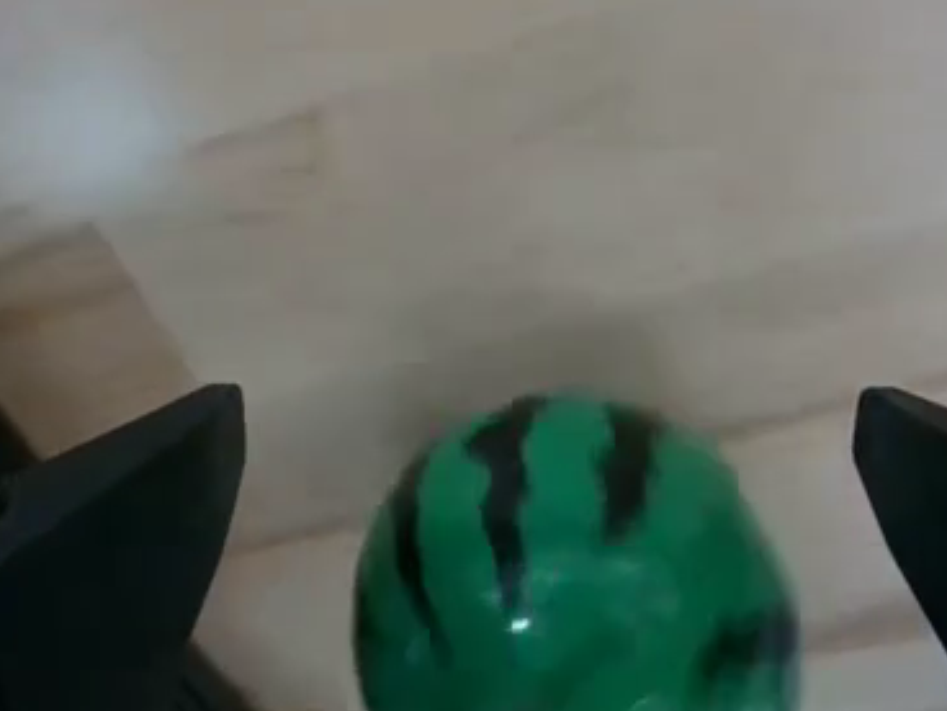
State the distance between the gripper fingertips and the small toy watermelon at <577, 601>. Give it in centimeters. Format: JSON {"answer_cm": 2.3}
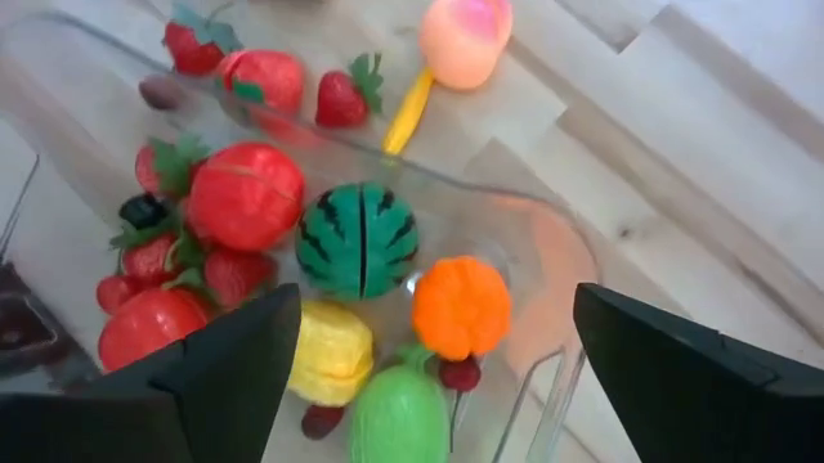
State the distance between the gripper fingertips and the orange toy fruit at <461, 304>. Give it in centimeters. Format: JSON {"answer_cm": 9.7}
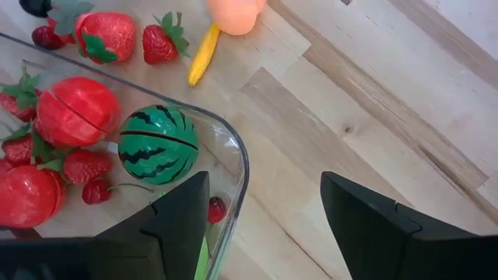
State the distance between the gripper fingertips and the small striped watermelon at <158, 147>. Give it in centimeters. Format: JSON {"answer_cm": 10.2}
